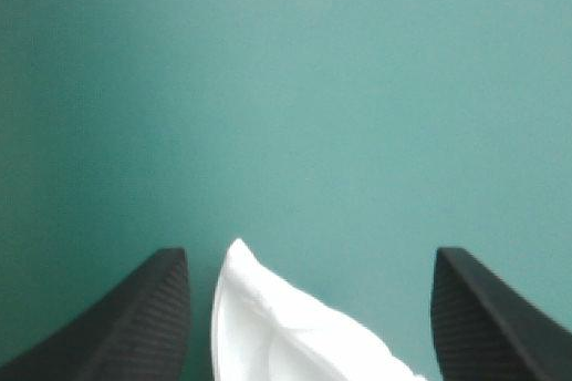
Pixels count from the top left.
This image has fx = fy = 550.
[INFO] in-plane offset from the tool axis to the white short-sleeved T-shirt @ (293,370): Left by 1 cm / down by 6 cm.
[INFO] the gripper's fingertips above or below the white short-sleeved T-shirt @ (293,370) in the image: Above.
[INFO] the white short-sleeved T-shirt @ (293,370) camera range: 18 cm.
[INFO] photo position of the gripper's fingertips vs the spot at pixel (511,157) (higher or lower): Lower.
